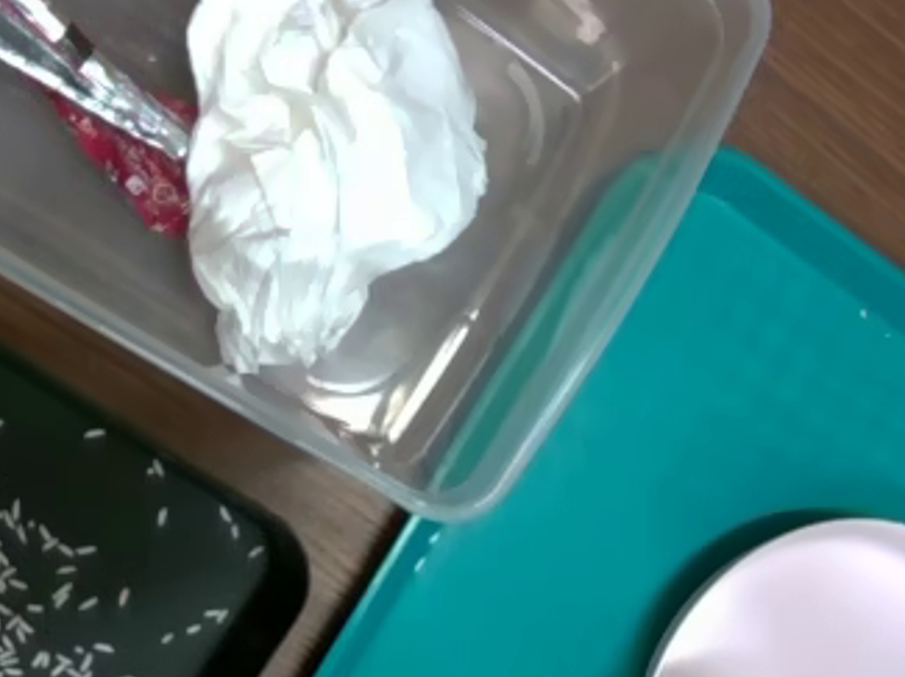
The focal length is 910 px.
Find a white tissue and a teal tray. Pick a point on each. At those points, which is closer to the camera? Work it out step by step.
White tissue: pixel (341, 149), depth ≈ 29.4 cm
Teal tray: pixel (797, 399), depth ≈ 38.5 cm
Comparison: 29.4 < 38.5
Closer: white tissue
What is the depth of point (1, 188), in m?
0.32
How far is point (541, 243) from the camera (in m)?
0.35
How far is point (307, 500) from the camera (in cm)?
34.9
